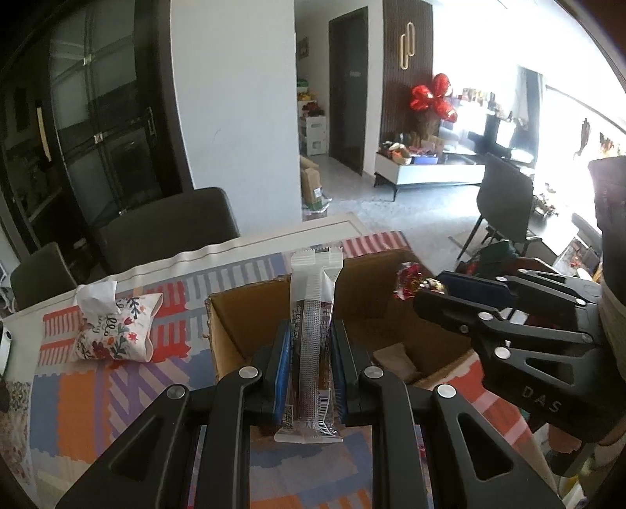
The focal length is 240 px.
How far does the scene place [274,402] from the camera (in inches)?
2.67

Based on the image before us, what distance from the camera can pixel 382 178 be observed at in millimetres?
2287

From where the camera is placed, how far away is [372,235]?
21.16 inches

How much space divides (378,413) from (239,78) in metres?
1.275

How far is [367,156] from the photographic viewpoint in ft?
7.998

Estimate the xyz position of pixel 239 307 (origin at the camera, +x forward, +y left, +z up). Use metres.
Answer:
(0.244, 0.075, -0.044)

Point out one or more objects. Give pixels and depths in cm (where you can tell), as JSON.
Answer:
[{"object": "colourful patterned cloth", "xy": [86, 399]}, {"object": "candy", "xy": [407, 276], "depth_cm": 13.5}, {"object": "floral tissue pouch", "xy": [114, 329], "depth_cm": 29.0}, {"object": "open cardboard box", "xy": [231, 333], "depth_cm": 26.9}, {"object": "long clear-wrapped snack bar", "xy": [313, 333]}]

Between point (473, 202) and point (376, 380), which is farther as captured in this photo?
point (473, 202)

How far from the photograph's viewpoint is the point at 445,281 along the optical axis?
0.454 ft

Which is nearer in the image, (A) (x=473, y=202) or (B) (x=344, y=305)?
(B) (x=344, y=305)

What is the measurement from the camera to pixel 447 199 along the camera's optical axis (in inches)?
90.55

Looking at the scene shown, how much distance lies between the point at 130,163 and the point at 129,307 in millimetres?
1130

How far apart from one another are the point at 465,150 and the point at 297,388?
3.659m

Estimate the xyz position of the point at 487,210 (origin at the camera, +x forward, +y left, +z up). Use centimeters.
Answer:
(113.7, -107.0, 33.9)

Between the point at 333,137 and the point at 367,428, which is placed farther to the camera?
the point at 333,137

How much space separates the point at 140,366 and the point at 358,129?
296.0cm

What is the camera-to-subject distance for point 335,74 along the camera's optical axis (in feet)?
8.005

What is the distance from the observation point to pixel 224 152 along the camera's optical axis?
1.078 meters
